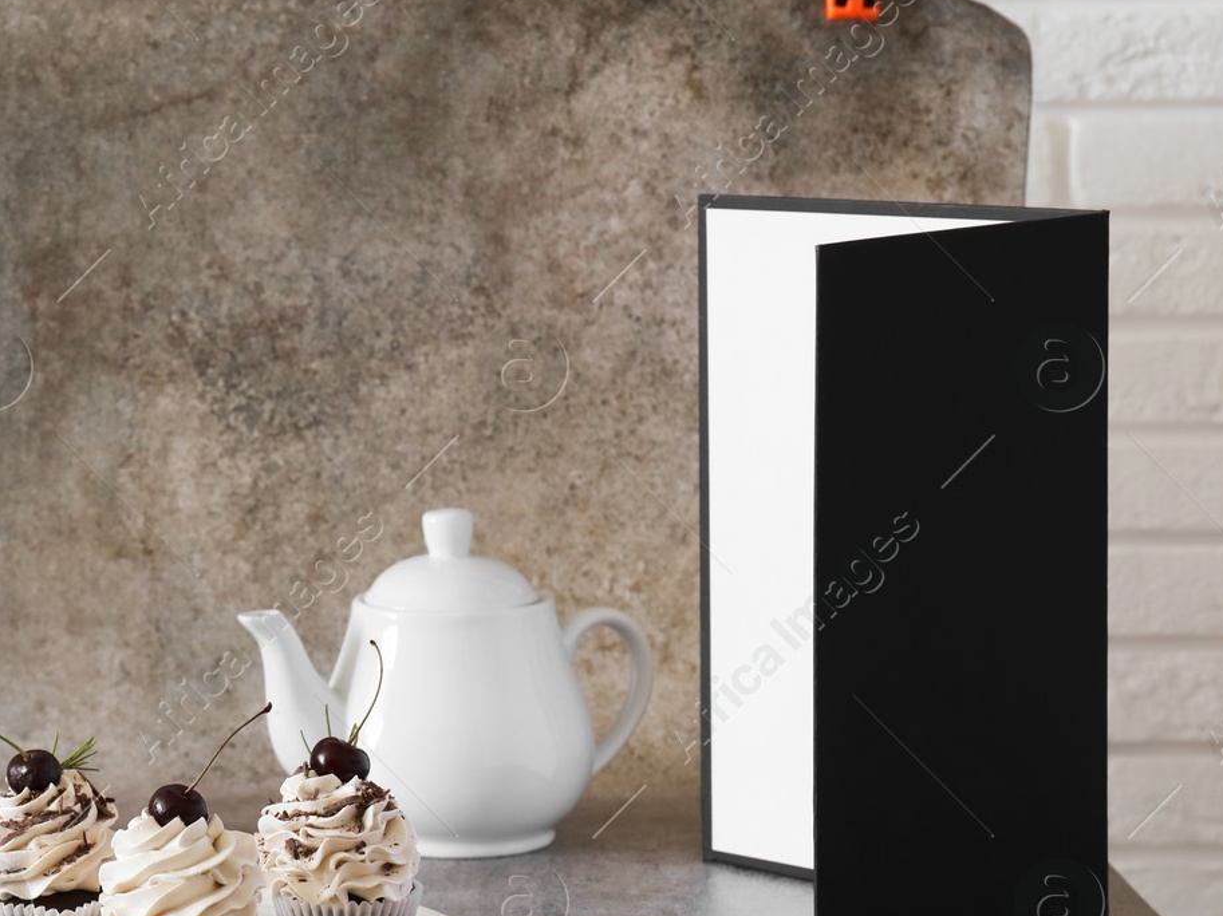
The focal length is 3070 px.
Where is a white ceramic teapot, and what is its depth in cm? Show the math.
Pixel: (456, 697)
Opposite edges: (241, 616), (615, 753)
Apparent size = sqrt((615 - 241)^2 + (753 - 616)^2) = 398 px
Physical size ≈ 19.8 cm
Depth = focal length * physical size / apparent size = 3070 * 19.8 / 398 = 152.7 cm
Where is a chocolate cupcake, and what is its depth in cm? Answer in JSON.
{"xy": [340, 875], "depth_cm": 132.2}
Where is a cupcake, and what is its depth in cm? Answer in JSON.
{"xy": [181, 907], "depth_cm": 129.1}
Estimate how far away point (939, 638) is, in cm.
126.8
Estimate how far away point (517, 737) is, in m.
1.52
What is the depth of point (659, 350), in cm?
174.8
